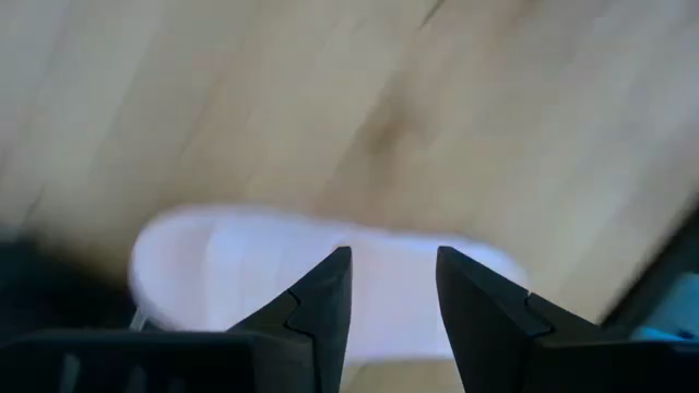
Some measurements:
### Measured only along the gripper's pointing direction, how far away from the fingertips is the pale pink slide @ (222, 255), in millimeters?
About 115mm.

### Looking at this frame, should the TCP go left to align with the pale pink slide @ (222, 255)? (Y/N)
Y

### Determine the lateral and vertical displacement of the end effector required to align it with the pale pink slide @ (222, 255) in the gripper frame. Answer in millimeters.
Left 99mm; down 62mm.

